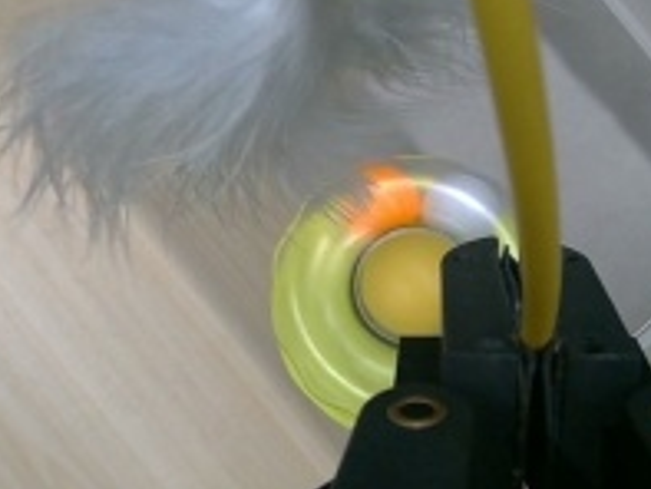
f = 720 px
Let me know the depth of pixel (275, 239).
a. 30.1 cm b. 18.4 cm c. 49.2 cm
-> c
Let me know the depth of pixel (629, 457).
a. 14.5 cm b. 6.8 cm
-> b
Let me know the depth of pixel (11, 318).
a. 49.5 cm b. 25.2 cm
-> a
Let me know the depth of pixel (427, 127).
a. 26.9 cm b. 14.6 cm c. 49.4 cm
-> c
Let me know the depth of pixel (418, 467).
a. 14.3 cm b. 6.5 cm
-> b
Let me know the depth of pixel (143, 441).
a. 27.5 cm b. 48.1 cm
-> b
